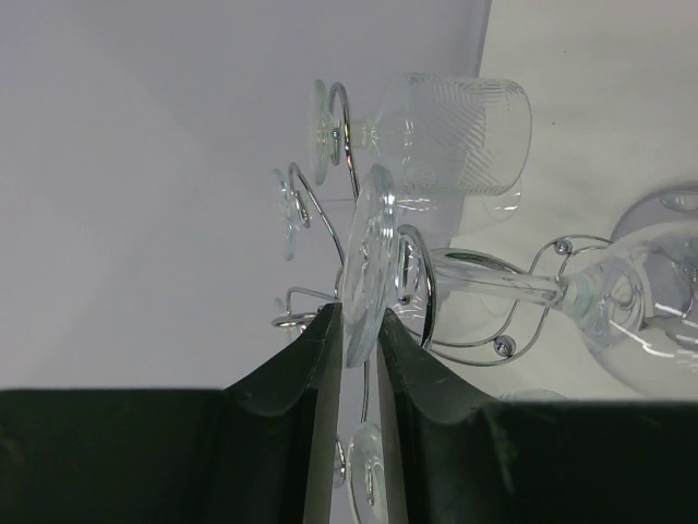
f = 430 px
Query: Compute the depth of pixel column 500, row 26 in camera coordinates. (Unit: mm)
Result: 569 mm
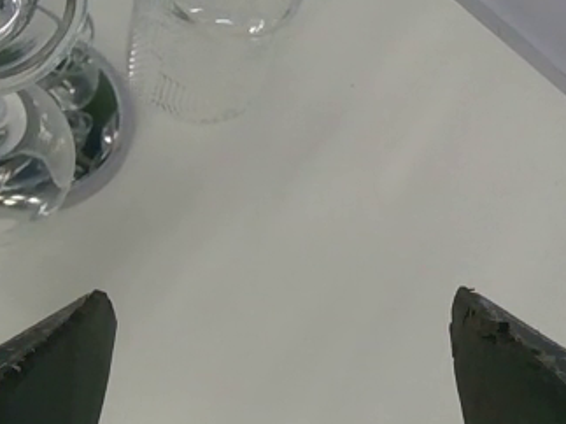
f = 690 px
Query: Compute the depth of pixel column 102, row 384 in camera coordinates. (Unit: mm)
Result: 141 mm
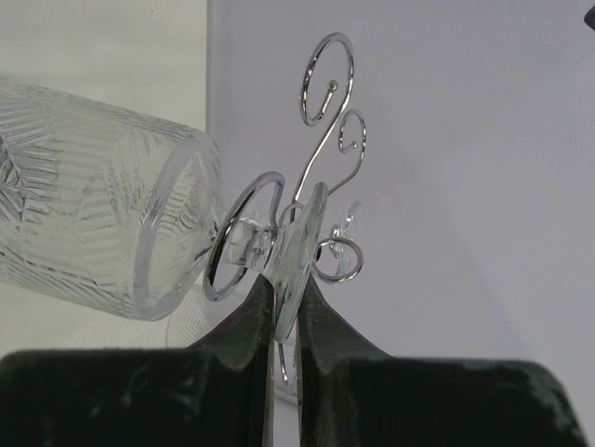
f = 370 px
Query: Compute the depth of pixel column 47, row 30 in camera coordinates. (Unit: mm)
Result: 364 mm
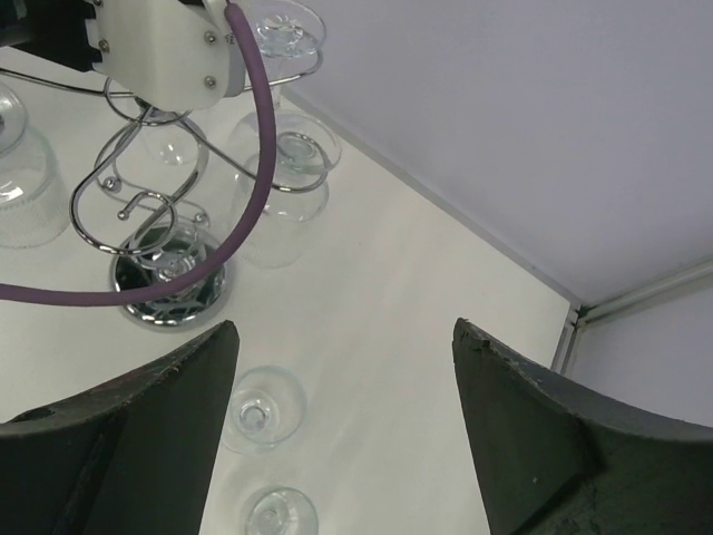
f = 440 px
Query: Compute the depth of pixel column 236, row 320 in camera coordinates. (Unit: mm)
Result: 566 mm
